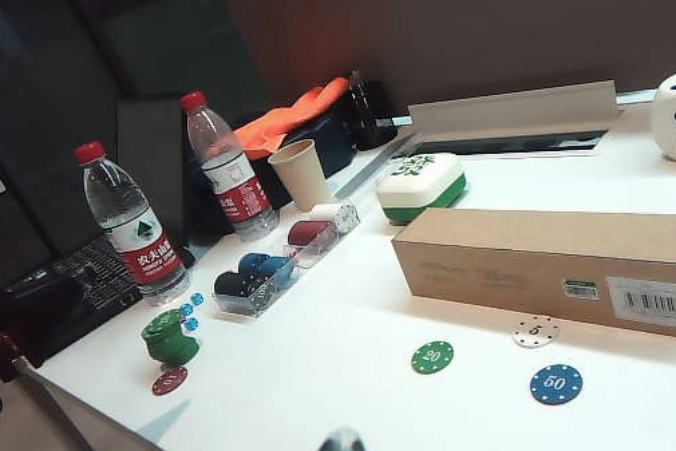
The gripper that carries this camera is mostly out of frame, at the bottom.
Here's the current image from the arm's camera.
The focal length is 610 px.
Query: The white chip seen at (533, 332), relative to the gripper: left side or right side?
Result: right
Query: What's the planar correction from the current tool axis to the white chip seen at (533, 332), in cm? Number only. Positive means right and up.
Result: (11.4, -27.5)
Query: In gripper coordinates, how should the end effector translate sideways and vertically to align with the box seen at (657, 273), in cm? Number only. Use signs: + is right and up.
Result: (18.6, -18.7)
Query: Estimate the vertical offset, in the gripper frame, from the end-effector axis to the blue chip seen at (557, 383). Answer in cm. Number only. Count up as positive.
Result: -26.5
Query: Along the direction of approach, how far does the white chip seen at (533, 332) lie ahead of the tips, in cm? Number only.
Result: 31.8
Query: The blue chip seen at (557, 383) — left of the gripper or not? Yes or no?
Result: no
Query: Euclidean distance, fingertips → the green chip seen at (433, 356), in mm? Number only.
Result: 441
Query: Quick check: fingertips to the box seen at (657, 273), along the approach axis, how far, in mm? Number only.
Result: 286
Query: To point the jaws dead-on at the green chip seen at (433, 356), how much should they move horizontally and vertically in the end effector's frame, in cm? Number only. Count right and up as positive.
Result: (3.1, -30.5)
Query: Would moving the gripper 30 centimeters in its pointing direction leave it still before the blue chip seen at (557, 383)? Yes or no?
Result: no
